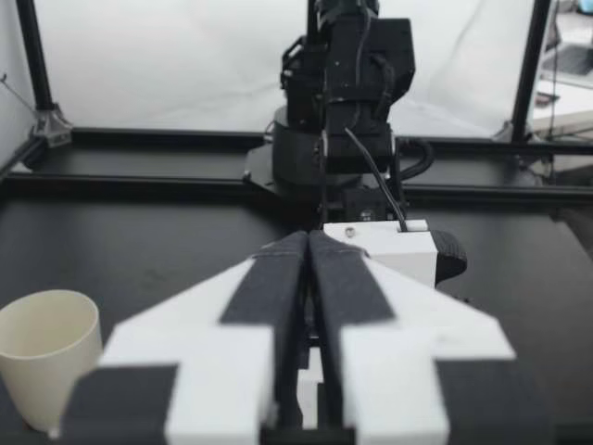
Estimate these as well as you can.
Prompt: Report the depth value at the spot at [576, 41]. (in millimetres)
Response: approx. 1372 mm

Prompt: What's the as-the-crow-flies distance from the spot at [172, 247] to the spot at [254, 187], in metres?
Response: approx. 0.137 m

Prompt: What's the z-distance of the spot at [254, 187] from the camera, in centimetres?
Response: approx. 73.0 cm

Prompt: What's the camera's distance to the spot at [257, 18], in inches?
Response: approx. 33.8 in

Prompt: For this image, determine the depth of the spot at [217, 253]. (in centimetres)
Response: approx. 63.5 cm

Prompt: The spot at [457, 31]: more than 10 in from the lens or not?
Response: yes

